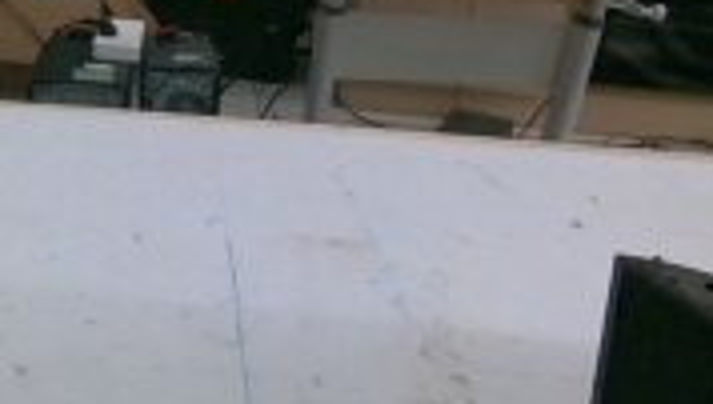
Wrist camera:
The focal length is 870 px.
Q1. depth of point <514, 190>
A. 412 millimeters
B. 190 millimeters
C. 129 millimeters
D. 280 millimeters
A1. A.

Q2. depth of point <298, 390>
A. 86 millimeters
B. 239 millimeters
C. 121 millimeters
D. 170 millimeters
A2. B.

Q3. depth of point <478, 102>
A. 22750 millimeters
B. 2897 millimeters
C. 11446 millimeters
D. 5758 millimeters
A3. B.

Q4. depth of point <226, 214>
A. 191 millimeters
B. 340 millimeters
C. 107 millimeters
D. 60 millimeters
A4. B.

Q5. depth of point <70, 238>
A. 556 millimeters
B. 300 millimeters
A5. B.

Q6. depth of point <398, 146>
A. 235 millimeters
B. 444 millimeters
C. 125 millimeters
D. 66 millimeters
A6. B.

